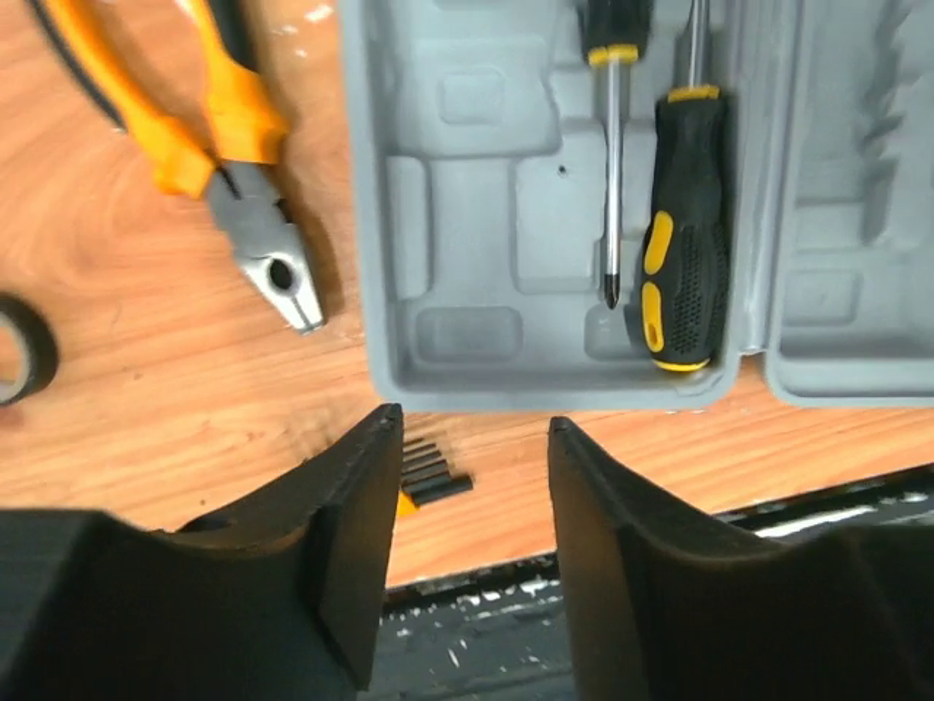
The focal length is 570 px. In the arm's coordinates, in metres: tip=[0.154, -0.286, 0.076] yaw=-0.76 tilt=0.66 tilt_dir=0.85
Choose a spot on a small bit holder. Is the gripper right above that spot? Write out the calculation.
Small bit holder: at (434, 476)
Where the gripper would land: (479, 387)
Error right in the image ≈ -0.017 m
Error up in the image ≈ -0.041 m
Image right, in the arm's axes = (cos(yaw), sin(yaw)) = (cos(-0.76), sin(-0.76)) = (0.725, -0.689)
Image up, in the arm's axes = (-sin(yaw), cos(yaw)) = (0.689, 0.725)
Move = error right × image right + error up × image up = -0.017 × (0.725, -0.689) + (-0.041) × (0.689, 0.725) = (-0.041, -0.018) m
Goal = tip + move = (0.154, -0.286) + (-0.041, -0.018) = (0.113, -0.304) m
Distance to move = √((-0.041)² + (-0.018)²) = 0.045 m
Lined up (within 0.02 m)? 0.045 ≥ 0.02, so no
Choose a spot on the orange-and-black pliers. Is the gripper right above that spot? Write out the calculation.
Orange-and-black pliers: at (219, 146)
Where the gripper would land: (479, 387)
Error right in the image ≈ -0.083 m
Error up in the image ≈ 0.074 m
Image right, in the arm's axes = (cos(yaw), sin(yaw)) = (cos(-0.76), sin(-0.76)) = (0.725, -0.689)
Image up, in the arm's axes = (-sin(yaw), cos(yaw)) = (0.689, 0.725)
Move = error right × image right + error up × image up = -0.083 × (0.725, -0.689) + 0.074 × (0.689, 0.725) = (-0.009, 0.111) m
Goal = tip + move = (0.154, -0.286) + (-0.009, 0.111) = (0.145, -0.175) m
Distance to move = √((-0.009)² + 0.111²) = 0.111 m
Lined up (within 0.02 m)? 0.111 ≥ 0.02, so no
